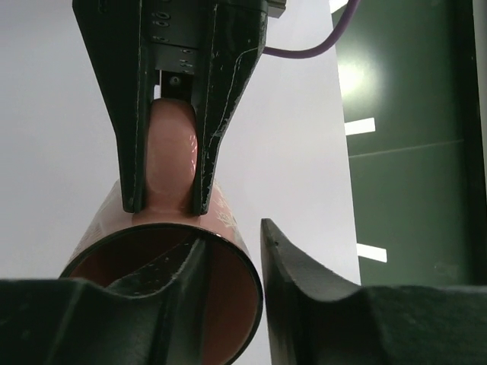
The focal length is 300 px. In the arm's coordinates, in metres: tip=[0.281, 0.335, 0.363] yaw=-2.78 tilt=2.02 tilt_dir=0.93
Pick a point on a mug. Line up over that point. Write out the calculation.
Mug: pixel (103, 243)
Going straight down, the gripper lands at: (73, 268)
Error right in the picture ≈ 0.011 m
Error up in the picture ≈ -0.014 m, ignoring height (the point only appears above the landing spot because of the viewpoint)
Picture right, in the arm's axes = (cos(yaw), sin(yaw)) = (cos(-2.78), sin(-2.78)) = (-0.935, -0.354)
Picture up, in the arm's axes = (-sin(yaw), cos(yaw)) = (0.354, -0.935)
Move = error right · picture right + error up · picture up = 0.011 · (-0.935, -0.354) + (-0.014) · (0.354, -0.935) = (-0.015, 0.009) m
Target = tip + move = (0.281, 0.335) + (-0.015, 0.009) = (0.266, 0.344) m
Length of the move = √((-0.015)² + 0.009²) = 0.017 m
Lined up before the move (within 0.02 m)? 0.017 < 0.02, so yes
